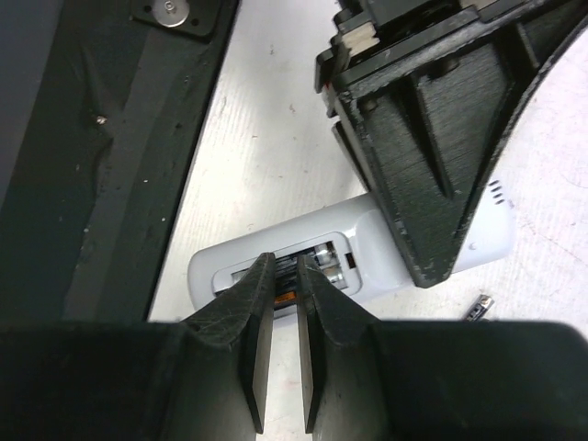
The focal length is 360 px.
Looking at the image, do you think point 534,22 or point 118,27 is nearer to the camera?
point 534,22

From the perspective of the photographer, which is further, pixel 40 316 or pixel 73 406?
pixel 40 316

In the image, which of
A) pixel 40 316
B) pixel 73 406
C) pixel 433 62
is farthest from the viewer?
pixel 40 316

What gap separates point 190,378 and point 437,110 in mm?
121

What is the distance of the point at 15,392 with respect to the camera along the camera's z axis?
0.030 metres

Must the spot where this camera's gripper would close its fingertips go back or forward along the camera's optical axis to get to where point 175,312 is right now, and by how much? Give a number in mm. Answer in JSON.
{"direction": "forward", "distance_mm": 144}

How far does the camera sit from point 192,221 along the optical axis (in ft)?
0.975

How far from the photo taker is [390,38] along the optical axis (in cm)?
11.6

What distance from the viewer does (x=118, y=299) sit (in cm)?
29.2

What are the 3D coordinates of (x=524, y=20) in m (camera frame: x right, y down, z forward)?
(0.074, -0.063, 0.114)

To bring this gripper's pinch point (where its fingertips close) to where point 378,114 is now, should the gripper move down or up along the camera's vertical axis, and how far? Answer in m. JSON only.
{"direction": "up", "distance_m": 0.056}

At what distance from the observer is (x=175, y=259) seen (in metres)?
0.296

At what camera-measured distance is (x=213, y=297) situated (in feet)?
0.499

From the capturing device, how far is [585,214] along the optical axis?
1.023ft

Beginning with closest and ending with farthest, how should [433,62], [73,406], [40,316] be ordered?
[73,406], [433,62], [40,316]

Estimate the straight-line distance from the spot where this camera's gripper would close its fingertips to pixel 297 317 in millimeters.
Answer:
24

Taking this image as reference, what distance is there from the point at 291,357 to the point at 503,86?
0.245m

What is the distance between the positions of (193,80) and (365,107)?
0.222 meters

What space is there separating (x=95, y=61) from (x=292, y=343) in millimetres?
285

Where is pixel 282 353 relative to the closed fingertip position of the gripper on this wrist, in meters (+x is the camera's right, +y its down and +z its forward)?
(-0.005, 0.091, 0.146)

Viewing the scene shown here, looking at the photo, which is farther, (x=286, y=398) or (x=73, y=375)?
(x=286, y=398)

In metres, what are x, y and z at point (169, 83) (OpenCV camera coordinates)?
(-0.102, -0.114, 0.300)

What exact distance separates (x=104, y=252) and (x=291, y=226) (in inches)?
8.18

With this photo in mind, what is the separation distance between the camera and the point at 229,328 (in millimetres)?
75

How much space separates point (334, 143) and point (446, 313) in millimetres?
171

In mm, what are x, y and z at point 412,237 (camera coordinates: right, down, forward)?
(45, 7, 136)

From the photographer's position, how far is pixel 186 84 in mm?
301
